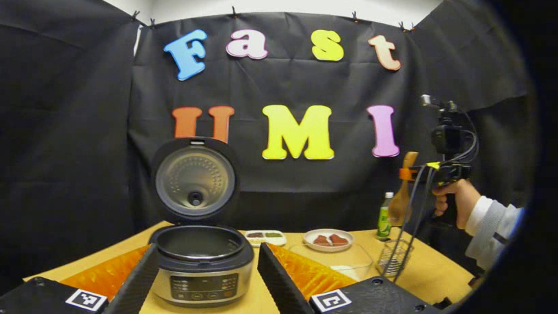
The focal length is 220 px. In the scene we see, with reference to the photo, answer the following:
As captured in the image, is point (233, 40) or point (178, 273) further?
point (233, 40)

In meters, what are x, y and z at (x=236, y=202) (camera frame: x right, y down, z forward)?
(-0.108, 0.135, 0.552)

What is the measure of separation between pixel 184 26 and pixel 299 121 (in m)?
0.970

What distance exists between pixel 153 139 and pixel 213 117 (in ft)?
1.130

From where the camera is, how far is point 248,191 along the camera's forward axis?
1.028m

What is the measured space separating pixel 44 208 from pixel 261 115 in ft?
3.788

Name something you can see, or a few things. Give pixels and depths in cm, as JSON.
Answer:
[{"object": "rice cooker", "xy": [204, 269], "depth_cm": 31.6}]

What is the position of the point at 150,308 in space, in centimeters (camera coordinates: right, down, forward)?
(-22.7, 36.1, 28.4)

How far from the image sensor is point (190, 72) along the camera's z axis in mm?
1034

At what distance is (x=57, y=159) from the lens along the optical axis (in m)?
0.554

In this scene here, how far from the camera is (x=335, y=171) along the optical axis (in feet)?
3.450

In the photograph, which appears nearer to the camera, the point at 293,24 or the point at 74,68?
the point at 74,68

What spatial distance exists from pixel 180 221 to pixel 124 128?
78.1 centimetres

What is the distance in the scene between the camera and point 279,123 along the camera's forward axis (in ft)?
3.521

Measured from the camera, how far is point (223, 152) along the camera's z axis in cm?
50.1

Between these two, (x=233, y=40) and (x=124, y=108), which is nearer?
(x=124, y=108)

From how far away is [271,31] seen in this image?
1.093 m

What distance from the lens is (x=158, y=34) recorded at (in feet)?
3.317
